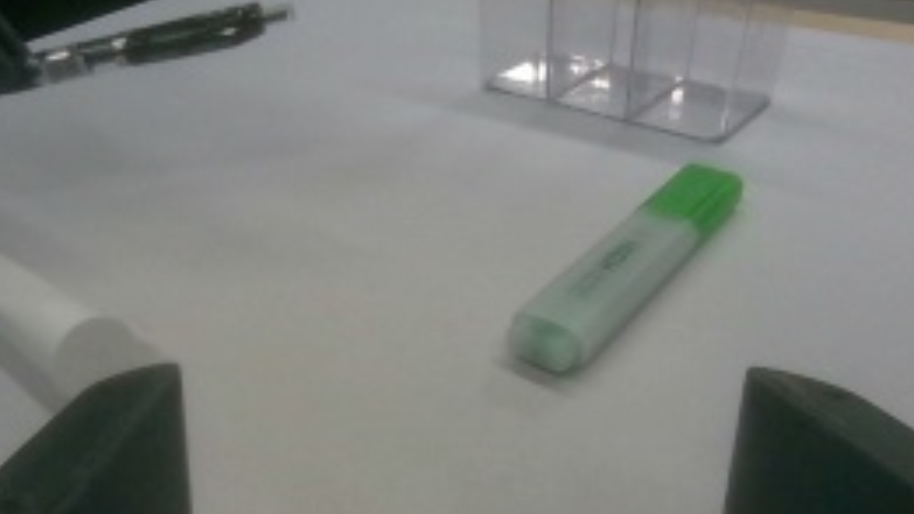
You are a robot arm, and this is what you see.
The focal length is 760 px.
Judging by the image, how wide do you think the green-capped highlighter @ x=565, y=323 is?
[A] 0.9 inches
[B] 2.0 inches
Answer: [A]
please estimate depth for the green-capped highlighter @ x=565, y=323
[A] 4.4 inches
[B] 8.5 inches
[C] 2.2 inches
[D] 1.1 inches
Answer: [B]
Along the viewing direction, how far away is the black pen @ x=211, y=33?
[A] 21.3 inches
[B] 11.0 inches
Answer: [B]
